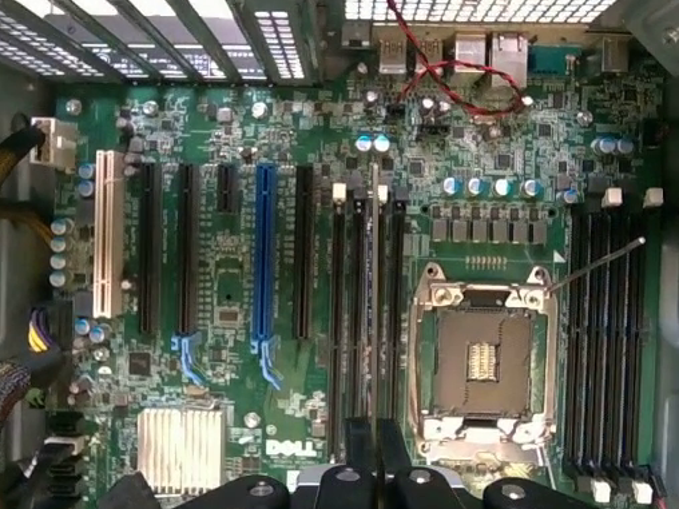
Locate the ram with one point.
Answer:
(372,311)

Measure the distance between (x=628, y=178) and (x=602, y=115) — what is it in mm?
36

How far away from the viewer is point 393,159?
27.8 centimetres

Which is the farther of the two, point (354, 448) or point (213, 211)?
point (213, 211)

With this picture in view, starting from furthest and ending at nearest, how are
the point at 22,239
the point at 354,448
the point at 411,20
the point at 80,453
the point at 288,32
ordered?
1. the point at 80,453
2. the point at 22,239
3. the point at 411,20
4. the point at 288,32
5. the point at 354,448

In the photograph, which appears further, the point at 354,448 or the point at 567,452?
the point at 567,452

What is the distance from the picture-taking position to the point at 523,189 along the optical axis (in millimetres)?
273

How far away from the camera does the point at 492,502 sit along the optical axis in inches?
3.61

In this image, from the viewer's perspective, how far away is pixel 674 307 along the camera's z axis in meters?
0.272

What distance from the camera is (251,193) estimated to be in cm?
28.0

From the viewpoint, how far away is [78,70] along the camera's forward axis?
0.254 meters

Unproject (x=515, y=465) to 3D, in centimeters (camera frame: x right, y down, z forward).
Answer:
(9.3, 11.2, 28.4)

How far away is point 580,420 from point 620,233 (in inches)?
3.99

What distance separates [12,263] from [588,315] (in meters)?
0.296

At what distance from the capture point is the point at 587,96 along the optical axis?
0.275 m

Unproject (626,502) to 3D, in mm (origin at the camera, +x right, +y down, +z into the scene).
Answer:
(153, 132, 284)

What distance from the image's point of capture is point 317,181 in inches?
10.97

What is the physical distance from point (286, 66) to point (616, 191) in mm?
172
